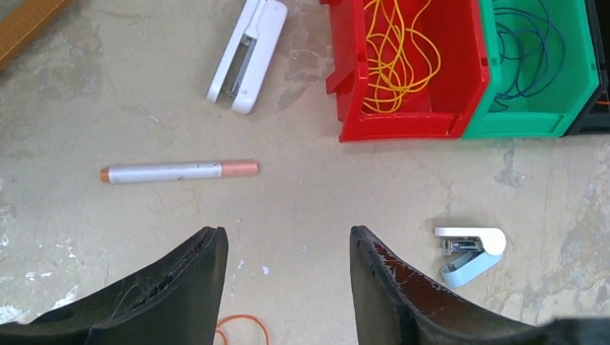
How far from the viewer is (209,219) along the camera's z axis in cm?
35.3

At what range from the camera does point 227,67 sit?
34.2cm

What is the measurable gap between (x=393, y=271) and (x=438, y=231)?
314mm

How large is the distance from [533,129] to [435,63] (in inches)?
4.61

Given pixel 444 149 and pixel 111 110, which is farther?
pixel 444 149

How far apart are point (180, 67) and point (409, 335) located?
0.340 meters

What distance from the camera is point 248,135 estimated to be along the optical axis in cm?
37.0

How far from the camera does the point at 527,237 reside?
43.8cm

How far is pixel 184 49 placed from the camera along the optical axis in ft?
1.194

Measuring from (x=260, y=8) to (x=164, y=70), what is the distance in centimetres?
9.8

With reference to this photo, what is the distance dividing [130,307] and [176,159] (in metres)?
0.286

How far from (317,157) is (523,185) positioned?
23.0 centimetres

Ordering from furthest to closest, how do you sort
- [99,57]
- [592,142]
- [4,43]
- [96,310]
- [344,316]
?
[592,142] → [344,316] → [99,57] → [4,43] → [96,310]

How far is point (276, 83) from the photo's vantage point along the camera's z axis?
0.383 meters

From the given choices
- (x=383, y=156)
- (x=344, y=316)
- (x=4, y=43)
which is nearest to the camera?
(x=4, y=43)

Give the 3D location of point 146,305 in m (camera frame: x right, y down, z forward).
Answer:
(-0.030, 0.025, 0.079)

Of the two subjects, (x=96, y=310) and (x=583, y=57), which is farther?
(x=583, y=57)

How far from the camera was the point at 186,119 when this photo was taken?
35.8 cm

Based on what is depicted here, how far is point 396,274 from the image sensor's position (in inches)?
3.84

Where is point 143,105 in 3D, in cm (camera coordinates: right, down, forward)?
(-13.4, -5.5, 34.9)

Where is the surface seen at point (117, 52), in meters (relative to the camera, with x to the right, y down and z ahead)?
(-0.155, -0.099, 0.348)

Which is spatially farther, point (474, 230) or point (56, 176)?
point (474, 230)

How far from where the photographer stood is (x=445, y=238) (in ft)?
1.305
